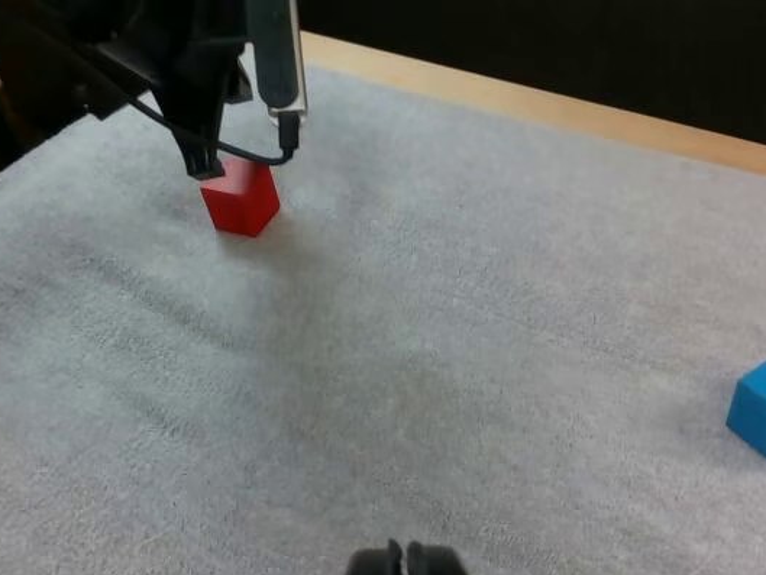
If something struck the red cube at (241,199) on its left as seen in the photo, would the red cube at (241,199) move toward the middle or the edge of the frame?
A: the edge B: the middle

B

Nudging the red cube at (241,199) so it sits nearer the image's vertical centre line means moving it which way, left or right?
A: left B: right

B

